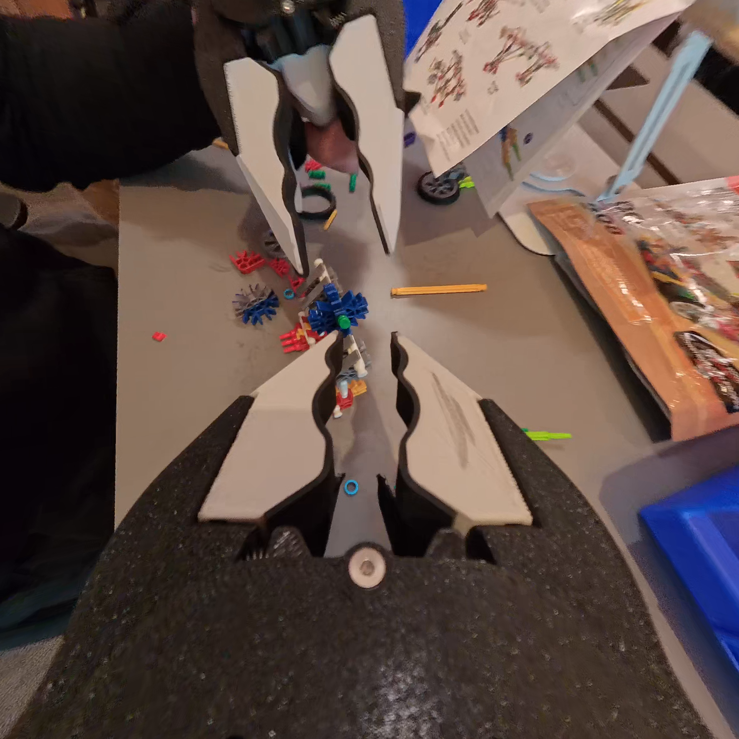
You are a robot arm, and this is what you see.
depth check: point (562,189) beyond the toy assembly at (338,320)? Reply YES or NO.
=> YES.
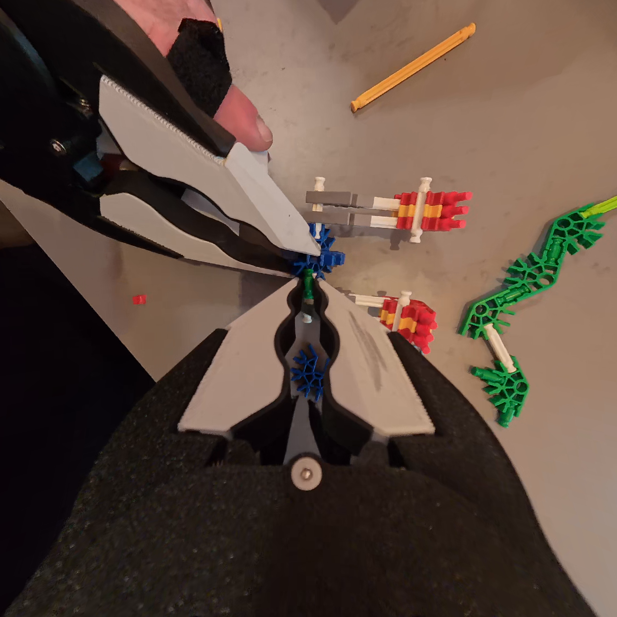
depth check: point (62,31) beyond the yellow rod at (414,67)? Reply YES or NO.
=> NO.
